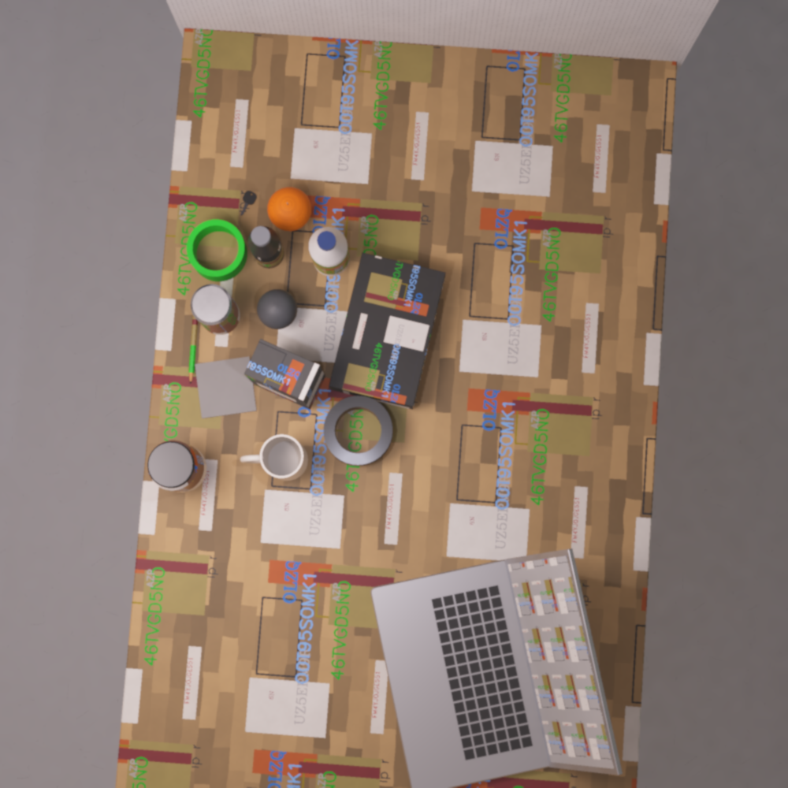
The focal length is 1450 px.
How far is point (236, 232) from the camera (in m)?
2.384
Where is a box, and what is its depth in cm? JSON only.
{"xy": [284, 373], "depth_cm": 224.5}
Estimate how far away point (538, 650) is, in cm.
230.3
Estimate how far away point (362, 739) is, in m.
2.348
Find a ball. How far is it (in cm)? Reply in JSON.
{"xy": [276, 309], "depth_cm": 235.3}
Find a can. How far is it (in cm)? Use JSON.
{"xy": [215, 309], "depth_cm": 229.7}
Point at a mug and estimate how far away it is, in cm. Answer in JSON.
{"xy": [280, 458], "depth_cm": 239.1}
